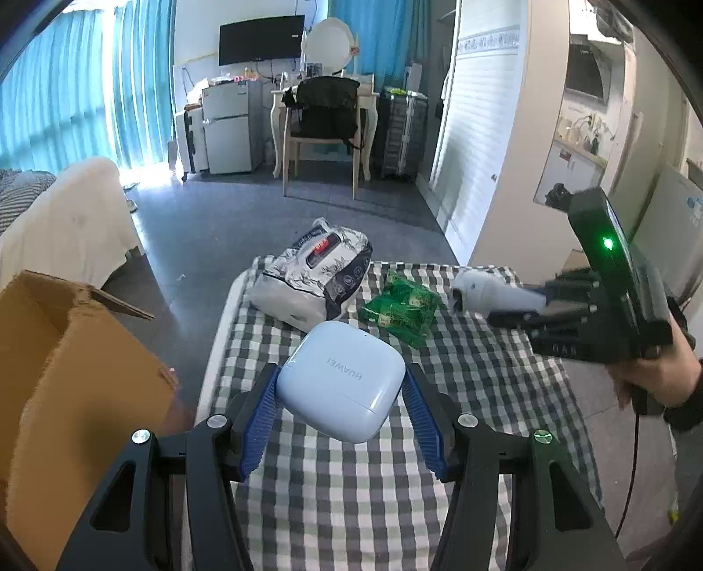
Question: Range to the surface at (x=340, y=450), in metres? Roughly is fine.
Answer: I'd say 0.18 m.

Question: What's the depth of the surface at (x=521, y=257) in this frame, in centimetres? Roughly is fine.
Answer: Maybe 105 cm.

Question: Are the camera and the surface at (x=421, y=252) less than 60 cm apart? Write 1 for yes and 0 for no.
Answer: 0

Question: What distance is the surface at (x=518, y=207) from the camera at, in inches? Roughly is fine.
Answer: It's about 34 in away.

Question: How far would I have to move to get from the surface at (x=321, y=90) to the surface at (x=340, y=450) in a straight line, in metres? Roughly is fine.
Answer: The distance is about 1.49 m.

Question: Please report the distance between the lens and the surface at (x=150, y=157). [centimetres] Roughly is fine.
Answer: Roughly 212 cm from the viewpoint.

